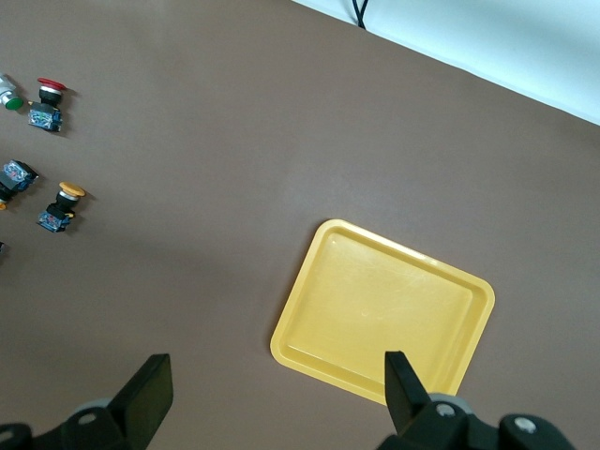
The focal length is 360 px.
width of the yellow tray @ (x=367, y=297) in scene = 330 millimetres
